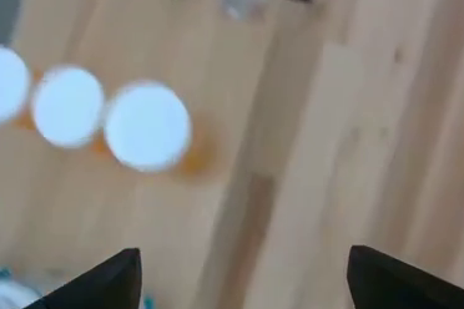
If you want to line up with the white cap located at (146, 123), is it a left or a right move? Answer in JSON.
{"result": "left"}
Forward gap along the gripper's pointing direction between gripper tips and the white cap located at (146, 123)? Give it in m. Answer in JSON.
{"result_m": 0.115}
